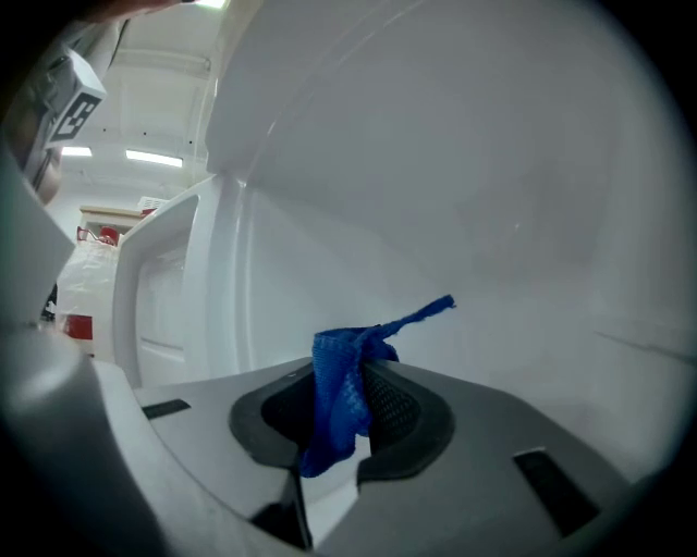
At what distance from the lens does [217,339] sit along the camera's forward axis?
9.1 centimetres

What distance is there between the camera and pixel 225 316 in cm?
9.6

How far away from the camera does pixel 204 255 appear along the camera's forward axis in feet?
0.33

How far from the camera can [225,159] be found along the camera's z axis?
4.25 inches

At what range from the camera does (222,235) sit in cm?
10.8

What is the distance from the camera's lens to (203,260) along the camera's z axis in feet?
0.33

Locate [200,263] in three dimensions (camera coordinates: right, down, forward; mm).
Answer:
(-111, -10, 100)

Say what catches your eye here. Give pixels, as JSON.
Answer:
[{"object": "blue cloth", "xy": [339, 398]}]

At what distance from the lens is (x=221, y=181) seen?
0.12 metres

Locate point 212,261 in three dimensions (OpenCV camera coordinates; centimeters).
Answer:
(-10.0, -1.1, 10.1)

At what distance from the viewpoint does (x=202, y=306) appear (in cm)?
9.5
